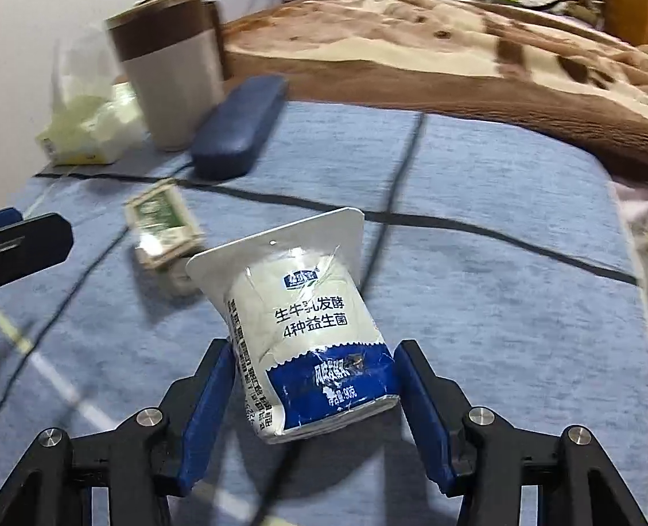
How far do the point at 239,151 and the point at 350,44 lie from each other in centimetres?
52.0

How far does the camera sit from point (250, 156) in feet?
0.769

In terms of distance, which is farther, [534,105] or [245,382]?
[534,105]

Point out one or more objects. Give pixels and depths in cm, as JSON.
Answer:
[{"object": "carton", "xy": [164, 225], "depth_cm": 16.4}]

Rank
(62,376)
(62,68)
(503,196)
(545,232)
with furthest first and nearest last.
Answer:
1. (62,68)
2. (503,196)
3. (545,232)
4. (62,376)

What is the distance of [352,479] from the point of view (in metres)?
0.109

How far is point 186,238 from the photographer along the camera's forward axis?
0.156 m

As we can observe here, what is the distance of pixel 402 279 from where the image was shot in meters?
0.165

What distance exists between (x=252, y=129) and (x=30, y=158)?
122.9cm

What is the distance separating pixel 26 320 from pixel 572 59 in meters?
0.943

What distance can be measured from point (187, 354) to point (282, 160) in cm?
15.3

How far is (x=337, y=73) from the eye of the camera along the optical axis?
1.595ft

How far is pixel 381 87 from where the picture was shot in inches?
17.00

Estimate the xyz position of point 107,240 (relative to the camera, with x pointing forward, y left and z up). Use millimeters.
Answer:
(212, 150, 16)

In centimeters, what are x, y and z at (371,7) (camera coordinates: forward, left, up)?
(89.7, -15.8, 80.4)

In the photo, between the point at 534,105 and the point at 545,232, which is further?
the point at 534,105

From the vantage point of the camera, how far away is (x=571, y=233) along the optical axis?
0.565ft

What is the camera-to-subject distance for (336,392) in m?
0.092
